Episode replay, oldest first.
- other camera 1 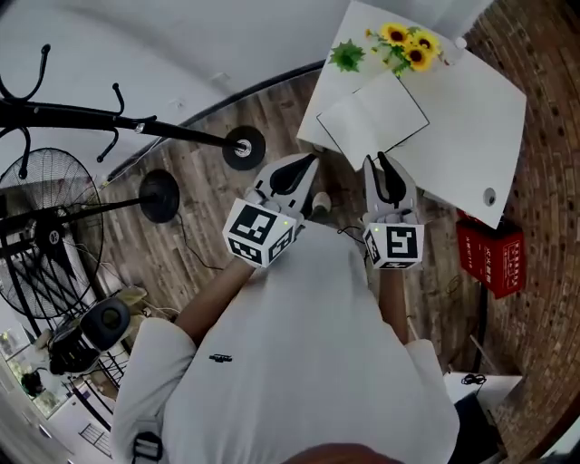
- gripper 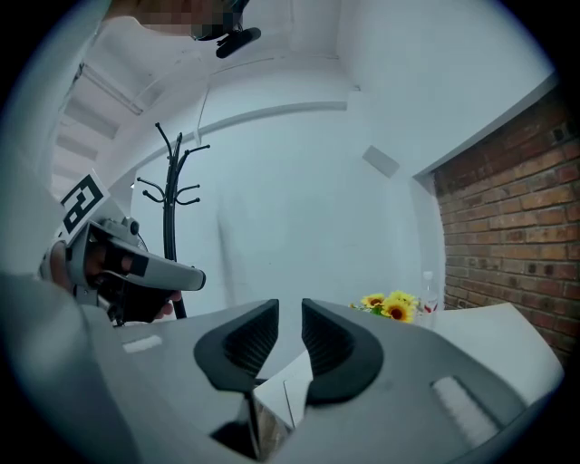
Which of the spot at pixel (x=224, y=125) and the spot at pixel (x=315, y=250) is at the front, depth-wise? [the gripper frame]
The spot at pixel (x=315, y=250)

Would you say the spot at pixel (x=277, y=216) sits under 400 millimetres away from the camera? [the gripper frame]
Nope

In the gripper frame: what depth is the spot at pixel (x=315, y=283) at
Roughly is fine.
Approx. 786 millimetres

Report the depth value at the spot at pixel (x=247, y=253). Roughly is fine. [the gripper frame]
Approx. 845 millimetres

